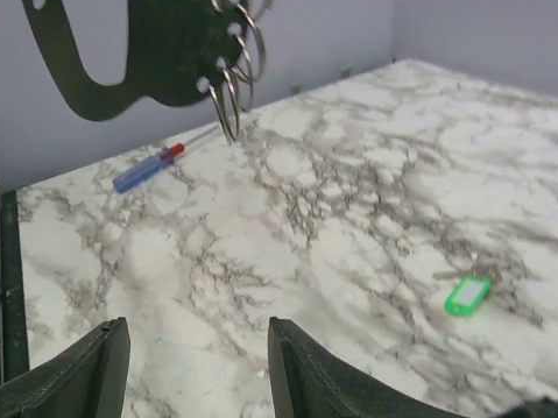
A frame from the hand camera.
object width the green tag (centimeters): 2.2
